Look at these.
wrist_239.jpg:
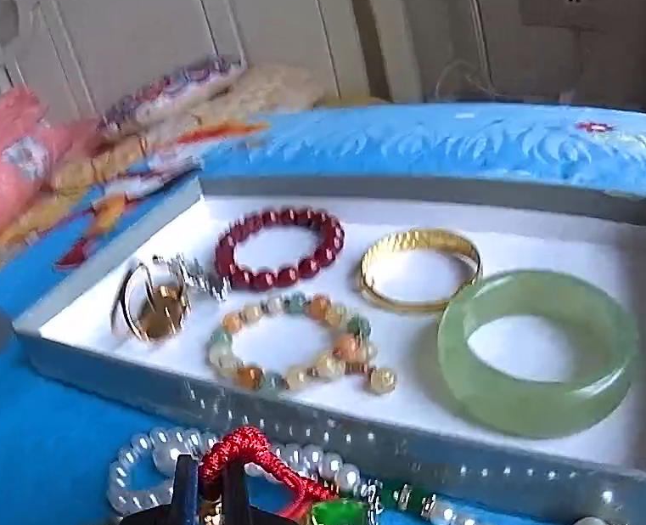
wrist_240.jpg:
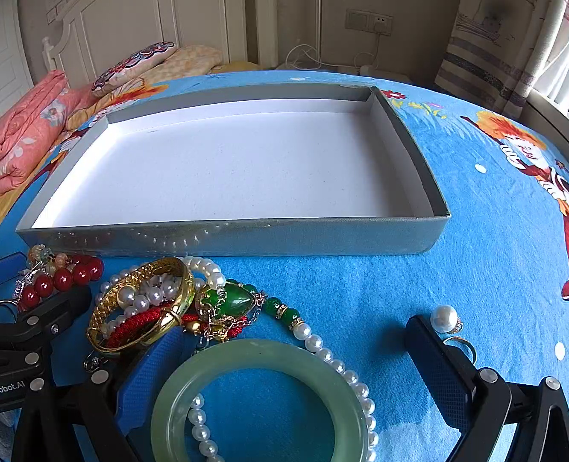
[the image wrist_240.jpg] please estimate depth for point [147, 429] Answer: Depth: 7.9 cm.
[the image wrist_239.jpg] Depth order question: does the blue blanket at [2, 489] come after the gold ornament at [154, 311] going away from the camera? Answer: No.
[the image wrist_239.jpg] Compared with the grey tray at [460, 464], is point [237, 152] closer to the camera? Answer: No.
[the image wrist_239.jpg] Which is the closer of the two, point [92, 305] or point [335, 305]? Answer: Point [335, 305] is the nearer one.
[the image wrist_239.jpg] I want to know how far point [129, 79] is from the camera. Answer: About 148.7 cm from the camera.
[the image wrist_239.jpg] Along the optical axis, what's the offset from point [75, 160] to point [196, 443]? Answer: Roughly -100.5 cm.
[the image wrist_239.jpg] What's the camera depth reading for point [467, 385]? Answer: 17.1 cm from the camera.
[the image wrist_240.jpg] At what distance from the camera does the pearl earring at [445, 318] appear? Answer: It's 10.0 cm away.
